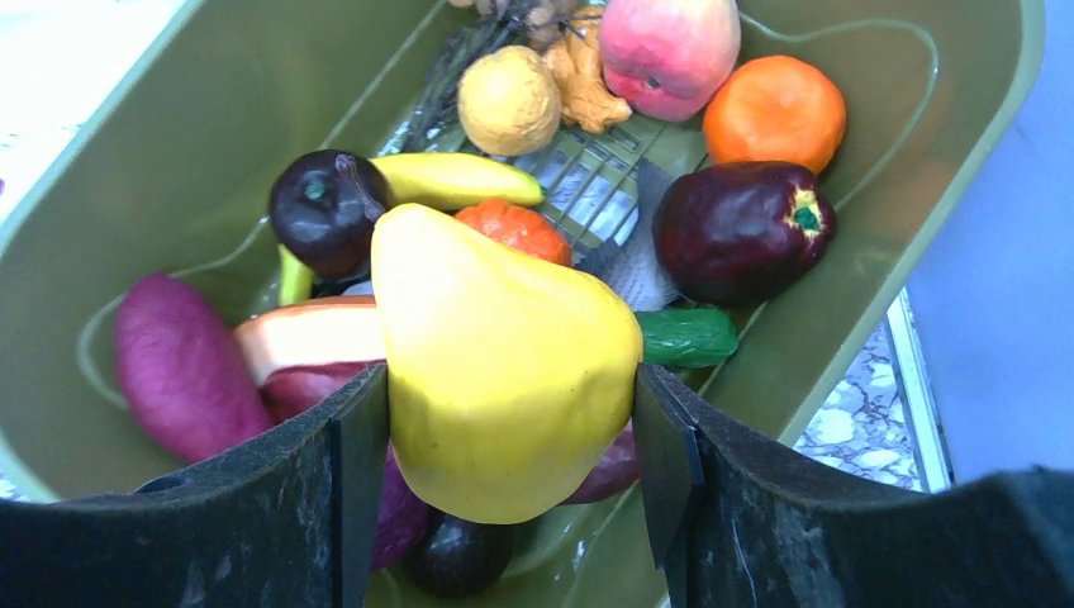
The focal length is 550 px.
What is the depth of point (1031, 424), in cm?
29.0
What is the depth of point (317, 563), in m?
0.087
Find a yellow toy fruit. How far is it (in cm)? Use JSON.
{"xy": [512, 335], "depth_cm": 12.4}
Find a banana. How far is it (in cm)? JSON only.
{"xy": [445, 180], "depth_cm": 31.0}
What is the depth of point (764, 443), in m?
0.089
